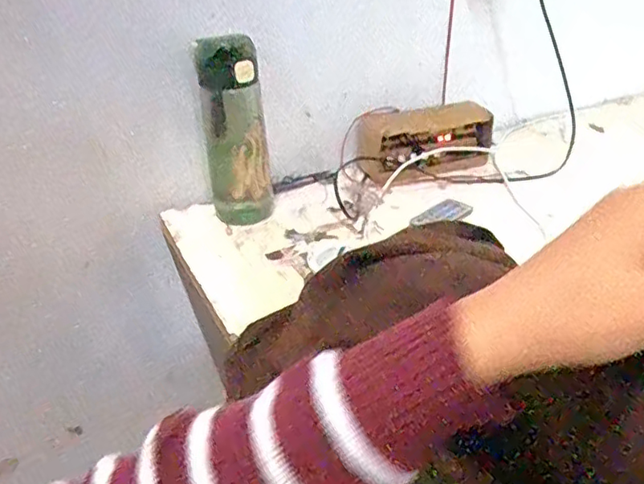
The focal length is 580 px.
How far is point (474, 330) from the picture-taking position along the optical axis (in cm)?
22.1

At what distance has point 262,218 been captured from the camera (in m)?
0.73

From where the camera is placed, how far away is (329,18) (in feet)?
2.32

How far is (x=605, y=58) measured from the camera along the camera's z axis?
3.366ft

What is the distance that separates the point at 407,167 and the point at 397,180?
2.6 centimetres

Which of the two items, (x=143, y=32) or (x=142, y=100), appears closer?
(x=143, y=32)

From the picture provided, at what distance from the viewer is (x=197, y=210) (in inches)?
30.44

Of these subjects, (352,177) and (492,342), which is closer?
(492,342)

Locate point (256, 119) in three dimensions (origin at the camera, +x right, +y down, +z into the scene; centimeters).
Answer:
(-7.4, -13.9, 65.4)

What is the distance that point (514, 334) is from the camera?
219 mm

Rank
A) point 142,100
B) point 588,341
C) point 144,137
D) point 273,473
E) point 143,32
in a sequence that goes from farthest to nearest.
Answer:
point 144,137 → point 142,100 → point 143,32 → point 273,473 → point 588,341

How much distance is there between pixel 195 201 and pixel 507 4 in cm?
54.4

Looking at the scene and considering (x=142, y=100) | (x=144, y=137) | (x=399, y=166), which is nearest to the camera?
(x=142, y=100)

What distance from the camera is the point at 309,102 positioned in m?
0.78

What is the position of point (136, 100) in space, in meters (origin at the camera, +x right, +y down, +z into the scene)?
(-0.167, -0.127, 0.520)

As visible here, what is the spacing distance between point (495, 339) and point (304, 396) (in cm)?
8.4

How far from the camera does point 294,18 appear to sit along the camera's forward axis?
655mm

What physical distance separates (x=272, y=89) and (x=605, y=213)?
0.56 m

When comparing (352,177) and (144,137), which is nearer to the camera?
(144,137)

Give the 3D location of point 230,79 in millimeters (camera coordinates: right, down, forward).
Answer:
(-101, -181, 642)

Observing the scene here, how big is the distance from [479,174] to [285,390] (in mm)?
638

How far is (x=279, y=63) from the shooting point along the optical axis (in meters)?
0.69

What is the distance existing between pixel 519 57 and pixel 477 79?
84 mm
